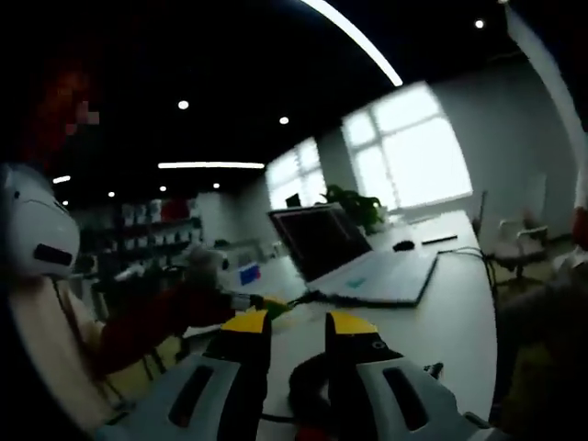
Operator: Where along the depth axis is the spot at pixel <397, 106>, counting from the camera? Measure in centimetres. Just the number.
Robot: 229.2
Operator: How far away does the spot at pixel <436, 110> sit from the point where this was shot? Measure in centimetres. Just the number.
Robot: 185.9
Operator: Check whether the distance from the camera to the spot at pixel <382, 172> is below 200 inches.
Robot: yes
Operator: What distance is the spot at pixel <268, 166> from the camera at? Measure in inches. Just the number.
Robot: 185.6
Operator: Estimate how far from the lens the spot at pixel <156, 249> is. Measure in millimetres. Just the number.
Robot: 3564
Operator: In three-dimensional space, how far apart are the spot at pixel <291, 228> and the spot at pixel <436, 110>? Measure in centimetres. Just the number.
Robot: 280.5
